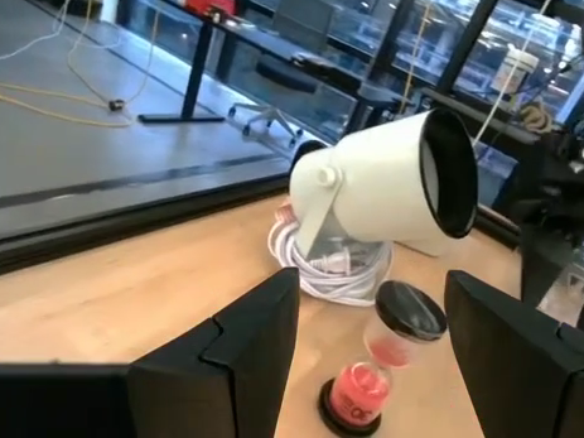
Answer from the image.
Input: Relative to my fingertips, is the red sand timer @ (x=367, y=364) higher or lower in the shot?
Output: Lower.
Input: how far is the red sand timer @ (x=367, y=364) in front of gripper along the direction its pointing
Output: Roughly 0.127 metres.
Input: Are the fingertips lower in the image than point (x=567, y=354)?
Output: No.
